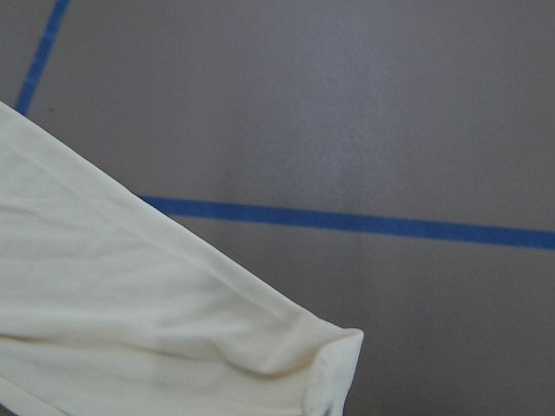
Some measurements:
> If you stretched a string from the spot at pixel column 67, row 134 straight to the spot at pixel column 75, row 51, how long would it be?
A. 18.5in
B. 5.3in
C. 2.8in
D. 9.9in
C
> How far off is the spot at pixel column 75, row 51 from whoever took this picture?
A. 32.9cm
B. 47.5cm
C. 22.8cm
A
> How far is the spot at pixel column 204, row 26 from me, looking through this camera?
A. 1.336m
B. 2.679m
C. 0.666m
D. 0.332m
D
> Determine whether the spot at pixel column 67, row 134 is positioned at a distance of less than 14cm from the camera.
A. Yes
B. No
B
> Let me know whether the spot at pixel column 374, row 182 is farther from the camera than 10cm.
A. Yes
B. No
A
